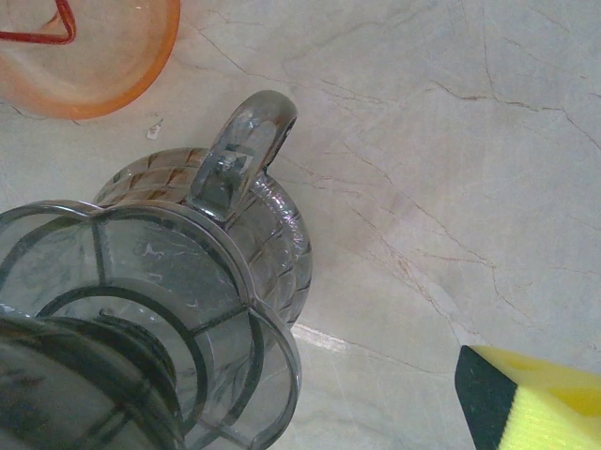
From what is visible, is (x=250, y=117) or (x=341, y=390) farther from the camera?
(x=341, y=390)

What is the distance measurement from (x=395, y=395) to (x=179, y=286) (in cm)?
17.0

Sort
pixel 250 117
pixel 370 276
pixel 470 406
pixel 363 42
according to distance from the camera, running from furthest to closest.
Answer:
pixel 370 276
pixel 363 42
pixel 250 117
pixel 470 406

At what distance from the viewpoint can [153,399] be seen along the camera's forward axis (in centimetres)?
7.2

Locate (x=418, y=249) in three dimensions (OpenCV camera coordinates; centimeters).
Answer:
(6.5, 1.3, 19.6)

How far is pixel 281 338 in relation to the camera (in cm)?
9.5

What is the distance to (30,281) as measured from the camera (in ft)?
0.306

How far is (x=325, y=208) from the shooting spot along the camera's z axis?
0.629 ft

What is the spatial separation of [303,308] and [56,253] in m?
0.132

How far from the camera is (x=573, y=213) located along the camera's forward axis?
7.62 inches

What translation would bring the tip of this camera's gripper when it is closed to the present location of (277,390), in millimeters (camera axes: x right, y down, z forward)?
(-6, 9, 5)

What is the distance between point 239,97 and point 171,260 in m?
0.116

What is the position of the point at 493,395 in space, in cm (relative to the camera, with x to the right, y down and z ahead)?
(4.2, 3.6, 7.7)

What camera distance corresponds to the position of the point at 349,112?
7.22 inches

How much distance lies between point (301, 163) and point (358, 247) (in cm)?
5.3

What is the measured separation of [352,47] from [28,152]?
0.170 m

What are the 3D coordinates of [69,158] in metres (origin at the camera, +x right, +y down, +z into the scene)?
(-0.115, -0.034, 0.186)

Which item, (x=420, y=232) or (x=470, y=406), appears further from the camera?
(x=420, y=232)

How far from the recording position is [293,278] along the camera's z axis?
160mm

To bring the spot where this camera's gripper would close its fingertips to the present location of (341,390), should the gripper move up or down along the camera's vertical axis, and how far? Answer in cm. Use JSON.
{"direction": "down", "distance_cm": 5.9}

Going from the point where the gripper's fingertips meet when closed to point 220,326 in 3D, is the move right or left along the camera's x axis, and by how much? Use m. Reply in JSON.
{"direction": "left", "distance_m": 0.020}

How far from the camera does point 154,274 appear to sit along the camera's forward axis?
3.57 inches

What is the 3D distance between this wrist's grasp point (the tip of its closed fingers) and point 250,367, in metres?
0.014

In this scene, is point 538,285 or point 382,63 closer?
point 382,63

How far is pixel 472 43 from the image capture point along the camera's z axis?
17.8cm

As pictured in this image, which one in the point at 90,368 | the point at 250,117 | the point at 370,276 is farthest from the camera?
the point at 370,276

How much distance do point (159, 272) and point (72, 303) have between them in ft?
0.077
